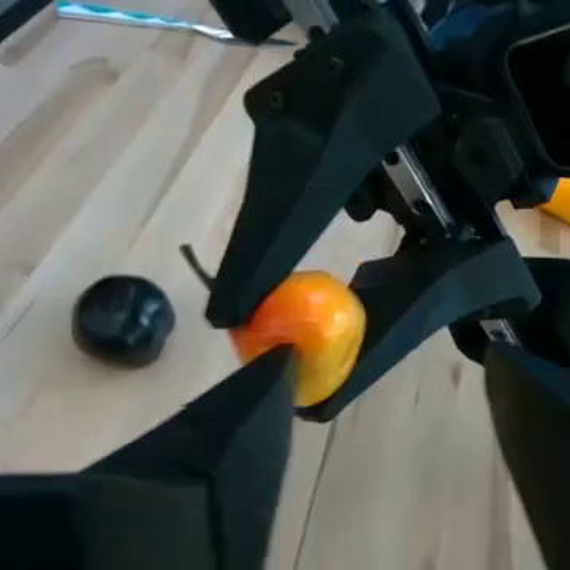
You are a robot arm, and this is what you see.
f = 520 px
The real-world width of the dark round fruit at (122,317) is close to 53mm.
Seen from the camera, the dark round fruit at (122,317) lies at a depth of 299mm.
